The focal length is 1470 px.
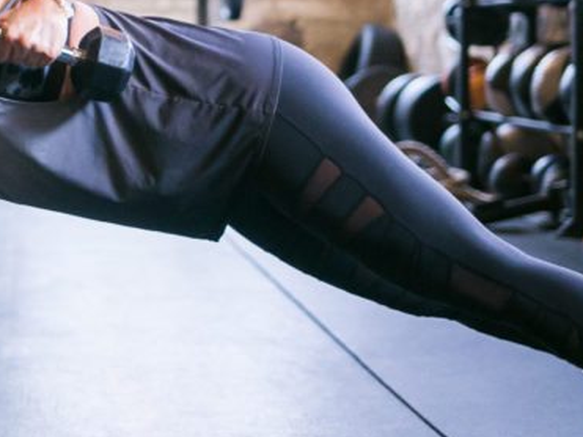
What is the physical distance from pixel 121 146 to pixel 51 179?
0.08m

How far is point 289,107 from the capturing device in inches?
62.8

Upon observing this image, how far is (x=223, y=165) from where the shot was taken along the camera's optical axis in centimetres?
159

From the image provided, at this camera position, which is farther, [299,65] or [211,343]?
[211,343]

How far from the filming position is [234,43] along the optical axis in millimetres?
1609

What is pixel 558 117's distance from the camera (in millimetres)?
5340

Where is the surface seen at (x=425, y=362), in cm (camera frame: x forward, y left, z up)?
(308, -27, -29)

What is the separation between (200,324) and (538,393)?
3.19 feet

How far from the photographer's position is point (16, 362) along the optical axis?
3.03 meters

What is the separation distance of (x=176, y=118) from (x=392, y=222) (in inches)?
10.3

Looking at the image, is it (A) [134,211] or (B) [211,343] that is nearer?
(A) [134,211]

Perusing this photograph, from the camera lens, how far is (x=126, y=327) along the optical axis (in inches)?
136

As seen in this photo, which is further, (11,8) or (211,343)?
(211,343)

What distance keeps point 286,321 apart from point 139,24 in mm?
2023

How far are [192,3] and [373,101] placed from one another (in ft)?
5.61

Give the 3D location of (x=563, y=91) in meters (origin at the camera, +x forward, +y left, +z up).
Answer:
(5.24, -0.94, 0.44)

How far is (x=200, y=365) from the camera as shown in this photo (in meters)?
3.04

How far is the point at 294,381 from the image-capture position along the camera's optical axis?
289cm

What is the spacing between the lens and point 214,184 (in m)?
1.60

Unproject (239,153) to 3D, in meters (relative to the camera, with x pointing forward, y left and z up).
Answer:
(1.59, 0.06, 0.07)

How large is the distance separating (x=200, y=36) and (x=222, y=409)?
1182 mm
